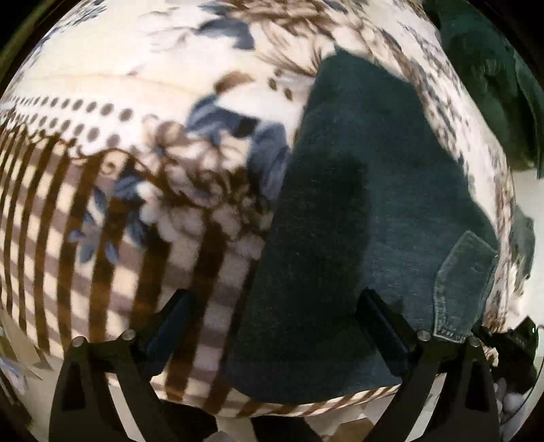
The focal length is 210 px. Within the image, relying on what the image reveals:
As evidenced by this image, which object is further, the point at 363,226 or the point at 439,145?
the point at 439,145

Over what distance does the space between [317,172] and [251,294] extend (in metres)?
0.078

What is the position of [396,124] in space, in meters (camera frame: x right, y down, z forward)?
(0.107, -0.090, 0.141)

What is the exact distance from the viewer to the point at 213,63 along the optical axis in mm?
110

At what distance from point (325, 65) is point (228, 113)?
9.8 cm

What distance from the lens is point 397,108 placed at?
144 mm

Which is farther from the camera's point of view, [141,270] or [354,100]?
[354,100]

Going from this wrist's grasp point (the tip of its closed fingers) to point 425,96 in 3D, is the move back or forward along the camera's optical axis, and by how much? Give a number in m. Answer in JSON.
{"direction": "forward", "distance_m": 0.050}

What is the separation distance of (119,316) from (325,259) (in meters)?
0.126

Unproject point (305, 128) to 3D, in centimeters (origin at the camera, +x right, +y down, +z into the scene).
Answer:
(2.0, -6.4, 12.2)

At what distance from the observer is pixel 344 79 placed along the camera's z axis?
0.131 metres

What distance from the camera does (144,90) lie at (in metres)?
0.096

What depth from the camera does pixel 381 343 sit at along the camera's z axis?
0.253ft

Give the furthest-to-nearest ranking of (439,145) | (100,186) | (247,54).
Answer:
(439,145), (247,54), (100,186)

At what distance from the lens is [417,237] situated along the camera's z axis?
0.136 metres

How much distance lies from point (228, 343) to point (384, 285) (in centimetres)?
10.7

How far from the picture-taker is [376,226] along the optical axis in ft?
0.407

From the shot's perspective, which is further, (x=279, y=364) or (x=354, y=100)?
(x=354, y=100)

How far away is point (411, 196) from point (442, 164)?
0.079m

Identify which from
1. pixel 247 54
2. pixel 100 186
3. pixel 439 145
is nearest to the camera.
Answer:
pixel 100 186

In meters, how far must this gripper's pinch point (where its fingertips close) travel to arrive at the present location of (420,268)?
0.119

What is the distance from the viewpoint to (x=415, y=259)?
5.28 inches

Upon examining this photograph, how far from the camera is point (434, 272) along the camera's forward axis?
13.9cm

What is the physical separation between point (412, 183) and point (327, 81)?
0.348 ft

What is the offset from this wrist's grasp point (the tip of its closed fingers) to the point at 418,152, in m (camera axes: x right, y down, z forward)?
(0.131, -0.103, 0.015)

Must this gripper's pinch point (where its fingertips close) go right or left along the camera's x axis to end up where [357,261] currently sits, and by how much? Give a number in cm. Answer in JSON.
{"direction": "right", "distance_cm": 5.1}

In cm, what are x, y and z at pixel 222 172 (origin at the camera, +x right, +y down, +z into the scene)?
(-2.9, -3.1, 11.1)
